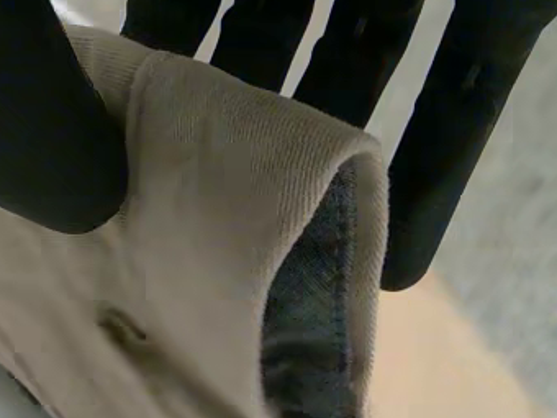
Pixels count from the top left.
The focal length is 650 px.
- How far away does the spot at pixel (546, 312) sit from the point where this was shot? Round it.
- 62 cm
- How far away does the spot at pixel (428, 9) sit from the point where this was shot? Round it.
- 65 cm
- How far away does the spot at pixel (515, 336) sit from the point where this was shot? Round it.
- 63 cm
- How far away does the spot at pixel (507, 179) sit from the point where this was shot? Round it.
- 63 cm
